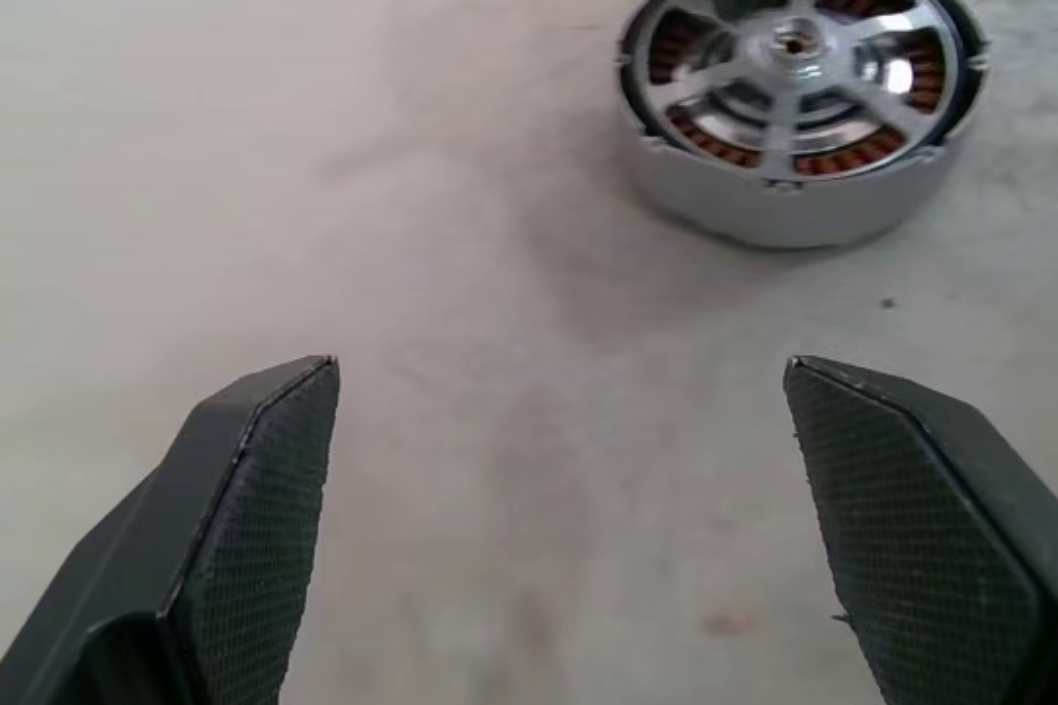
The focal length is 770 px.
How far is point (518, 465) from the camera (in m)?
0.165
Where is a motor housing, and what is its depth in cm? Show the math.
Position in the image: (791, 186)
Edge pixels: (626, 118), (982, 81)
Span in pixels = sqrt((982 - 626)^2 + (118 - 81)^2) = 358 px
Actual span ≈ 7.3 cm
Depth = focal length * actual span / span in pixels = 770 * 7.3 / 358 = 15.7 cm
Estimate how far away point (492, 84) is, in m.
0.224
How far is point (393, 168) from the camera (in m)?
0.212
